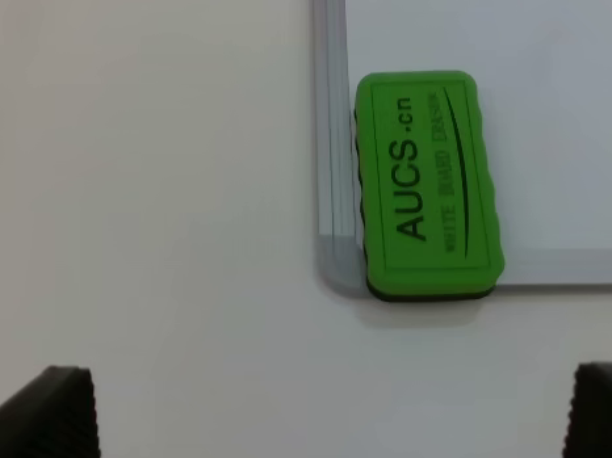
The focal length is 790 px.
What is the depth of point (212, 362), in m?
0.35
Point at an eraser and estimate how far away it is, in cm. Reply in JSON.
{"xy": [431, 236], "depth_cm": 35.0}
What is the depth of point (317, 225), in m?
0.38
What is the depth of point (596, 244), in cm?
38.1
